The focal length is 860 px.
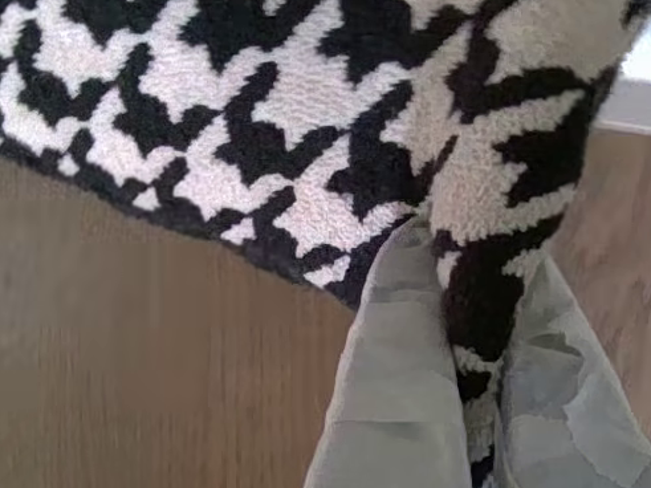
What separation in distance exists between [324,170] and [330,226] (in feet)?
0.035

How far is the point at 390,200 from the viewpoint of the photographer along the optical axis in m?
0.122

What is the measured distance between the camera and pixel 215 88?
0.126m

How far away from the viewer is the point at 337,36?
0.110 meters

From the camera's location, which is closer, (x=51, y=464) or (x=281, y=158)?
(x=281, y=158)

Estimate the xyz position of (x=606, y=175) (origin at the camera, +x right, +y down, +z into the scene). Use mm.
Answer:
(96, -23, 285)

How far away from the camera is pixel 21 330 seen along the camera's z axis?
0.395 m

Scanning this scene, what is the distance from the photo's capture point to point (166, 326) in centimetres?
36.5

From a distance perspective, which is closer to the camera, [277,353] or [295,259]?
[295,259]

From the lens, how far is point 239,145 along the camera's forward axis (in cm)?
13.0

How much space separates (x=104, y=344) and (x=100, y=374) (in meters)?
0.015

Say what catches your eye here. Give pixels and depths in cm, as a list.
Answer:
- pillow (271, 20): 11.4 cm

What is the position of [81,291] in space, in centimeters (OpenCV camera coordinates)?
(-10.5, 2.1, 37.8)

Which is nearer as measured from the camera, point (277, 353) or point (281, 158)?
point (281, 158)

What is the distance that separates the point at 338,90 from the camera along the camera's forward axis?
4.53 inches

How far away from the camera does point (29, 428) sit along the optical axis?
1.330 feet

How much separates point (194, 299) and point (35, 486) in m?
0.137

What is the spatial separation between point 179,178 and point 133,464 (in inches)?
10.77
